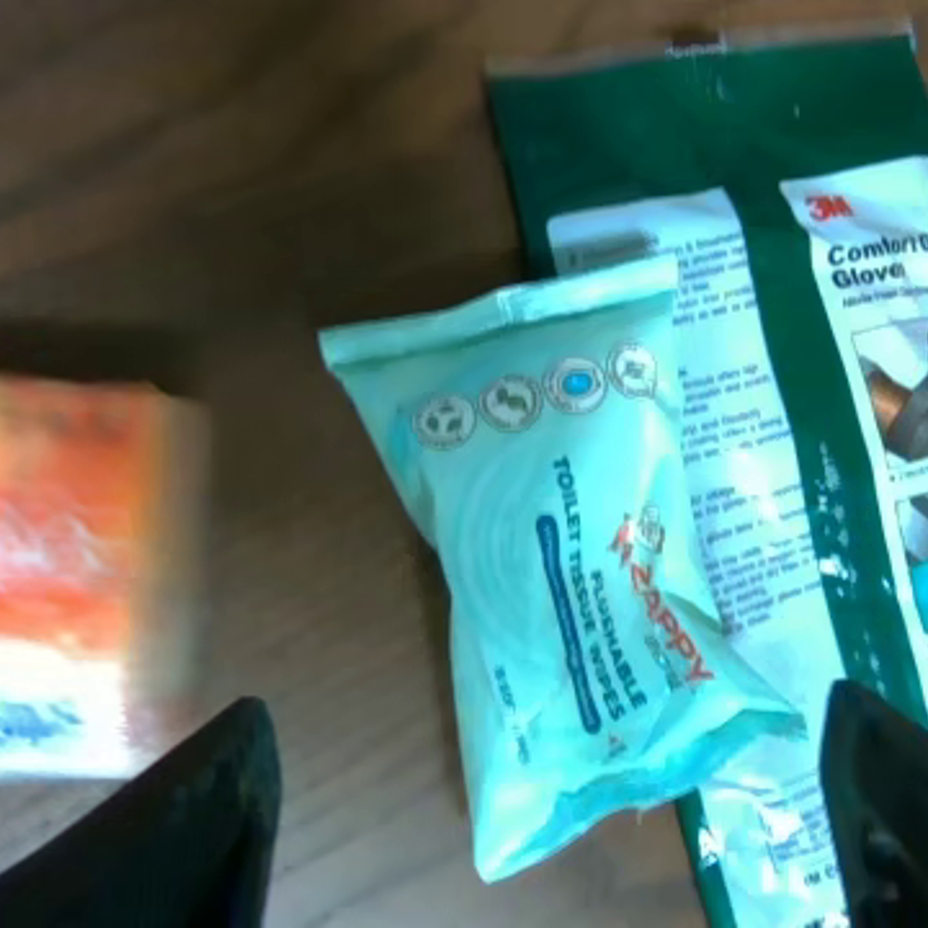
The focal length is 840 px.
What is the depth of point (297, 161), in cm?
20.4
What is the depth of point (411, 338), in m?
0.195
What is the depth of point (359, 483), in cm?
20.3
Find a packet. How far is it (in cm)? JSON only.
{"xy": [516, 387], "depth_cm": 19.2}
